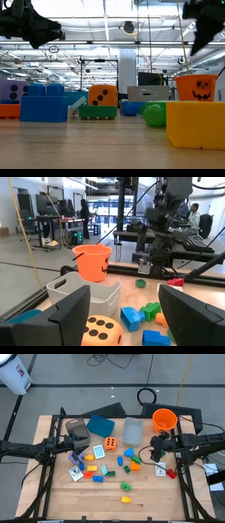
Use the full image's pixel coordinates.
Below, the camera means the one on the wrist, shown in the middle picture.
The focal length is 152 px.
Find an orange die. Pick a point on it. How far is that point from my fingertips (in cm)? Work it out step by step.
Where the fingertips would meet: pixel (123, 289), depth ≈ 11.0 cm
Orange die: pixel (101, 331), depth ≈ 27.3 cm
Ahead = object depth − fingertip depth = 27.3 − 11.0 = 16.3 cm
Right of the fingertips ≈ -2.4 cm
Down from the fingertips ≈ 10.4 cm
Total distance = √(ahead² + right² + down²) = √(16.3² + (-2.4)² + 10.4²) = 19.5 cm
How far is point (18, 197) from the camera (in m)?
4.876
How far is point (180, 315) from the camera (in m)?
0.080
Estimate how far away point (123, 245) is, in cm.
130.1
